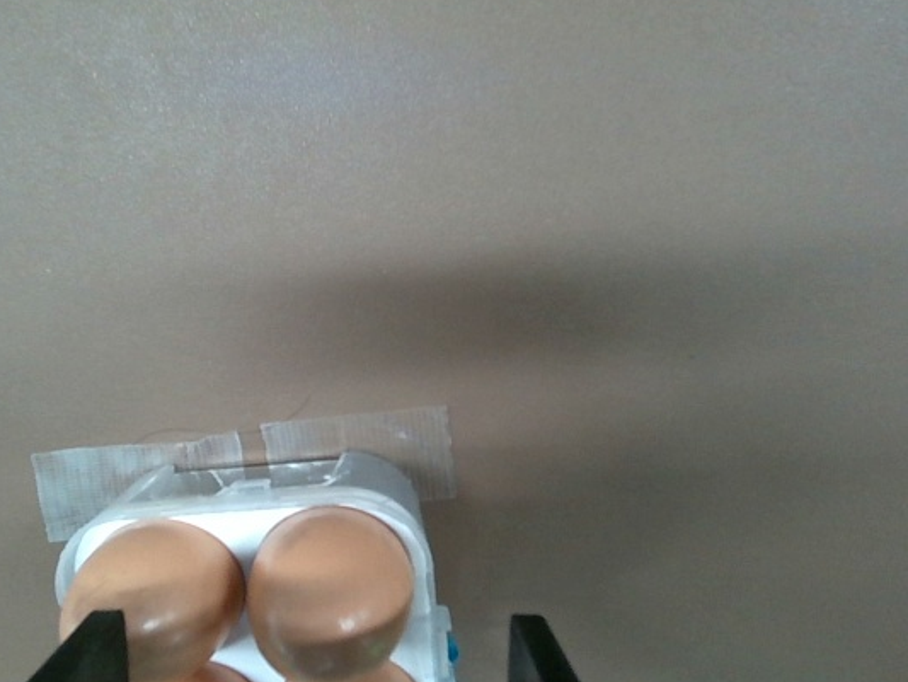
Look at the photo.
Question: Check the distance from my fingertips to the orange-brown egg at (334, 592). (Unit: cm) Return JSON.
Answer: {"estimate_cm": 1.5}

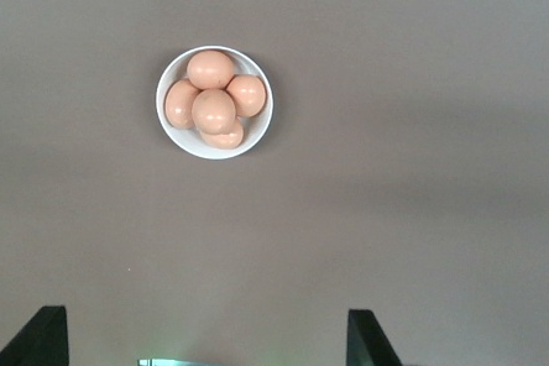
Question: Check the distance from my fingertips to the topmost egg at (213, 108). (Unit: cm) Return JSON.
Answer: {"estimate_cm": 30.9}

